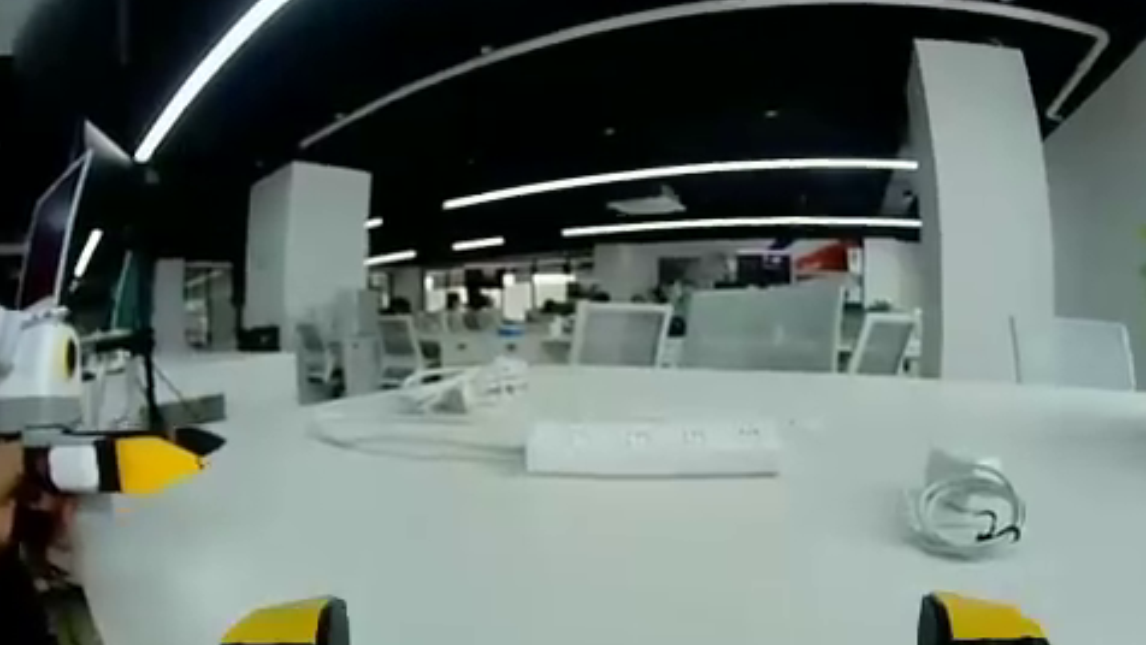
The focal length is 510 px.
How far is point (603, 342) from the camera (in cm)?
202.5
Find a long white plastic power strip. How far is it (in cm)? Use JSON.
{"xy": [653, 446], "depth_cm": 37.1}
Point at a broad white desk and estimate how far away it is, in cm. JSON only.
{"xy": [660, 626], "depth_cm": 18.8}
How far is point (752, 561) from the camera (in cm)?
24.1
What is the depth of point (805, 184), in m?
4.270
